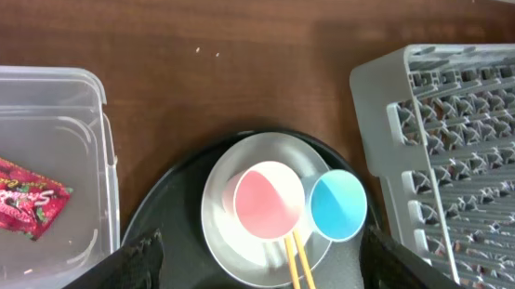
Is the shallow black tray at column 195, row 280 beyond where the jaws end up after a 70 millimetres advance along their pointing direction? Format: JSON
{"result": true}
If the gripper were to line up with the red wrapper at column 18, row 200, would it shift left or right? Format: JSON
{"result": "left"}
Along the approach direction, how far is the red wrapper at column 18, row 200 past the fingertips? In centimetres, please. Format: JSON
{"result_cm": 14.9}
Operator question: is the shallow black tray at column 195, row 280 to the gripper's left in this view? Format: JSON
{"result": true}
